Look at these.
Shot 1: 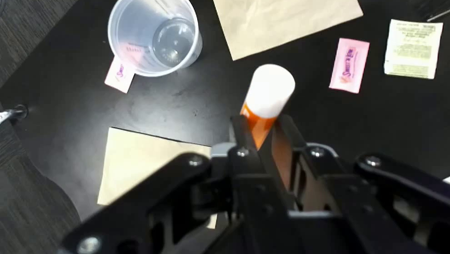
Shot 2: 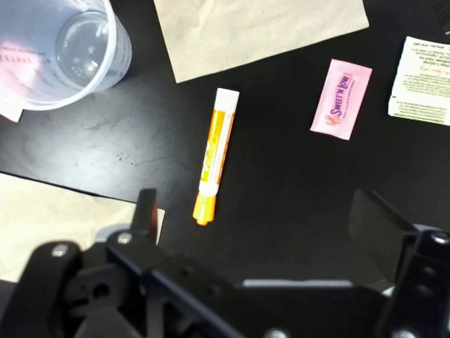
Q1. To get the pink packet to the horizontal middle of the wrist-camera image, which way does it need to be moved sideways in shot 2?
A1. left

